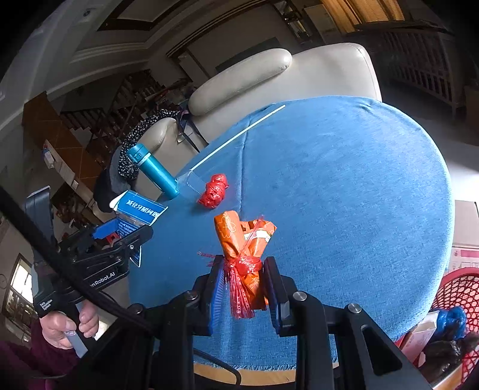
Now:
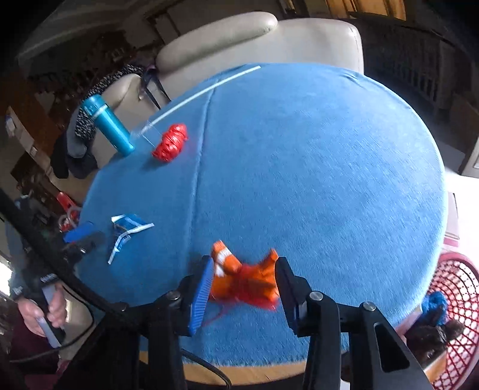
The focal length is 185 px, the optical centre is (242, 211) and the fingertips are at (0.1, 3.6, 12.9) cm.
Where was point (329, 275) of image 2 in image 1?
[339, 299]
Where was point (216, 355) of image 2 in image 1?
[250, 362]
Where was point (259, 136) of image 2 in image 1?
[287, 182]
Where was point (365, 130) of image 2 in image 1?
[377, 165]
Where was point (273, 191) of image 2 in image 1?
[298, 233]
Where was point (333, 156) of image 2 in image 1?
[348, 197]
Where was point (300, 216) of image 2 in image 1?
[319, 253]
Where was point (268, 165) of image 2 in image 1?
[295, 211]
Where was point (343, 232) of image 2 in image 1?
[353, 264]
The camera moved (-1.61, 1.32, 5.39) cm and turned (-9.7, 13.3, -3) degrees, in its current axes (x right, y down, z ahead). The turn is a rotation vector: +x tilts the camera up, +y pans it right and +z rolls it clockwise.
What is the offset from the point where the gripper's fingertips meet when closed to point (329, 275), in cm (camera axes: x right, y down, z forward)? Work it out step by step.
In image 1: (339, 299)
Lens distortion: too large to triangulate
Depth by eye ~ 13.6 cm
Right of the camera ~ 7.2 cm
Down from the camera ~ 5.4 cm
From the fingertips = (right, down, depth) - fingertips = (7.2, 5.4, 13.6) - (0.1, 3.6, 12.9) = (7.1, 1.8, 0.7) cm
Would the fingertips close on that exact spot? no
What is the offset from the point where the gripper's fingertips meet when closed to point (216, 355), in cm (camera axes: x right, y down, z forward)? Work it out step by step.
In image 1: (250, 362)
Lens distortion: too large to triangulate
Depth by eye ~ 12.5 cm
Right of the camera ~ -2.3 cm
Down from the camera ~ 12.7 cm
From the fingertips = (right, down, depth) - fingertips = (-2.3, 12.7, 12.5) - (0.1, 3.6, 12.9) = (-2.4, 9.1, -0.4) cm
Would the fingertips close on that exact spot? no
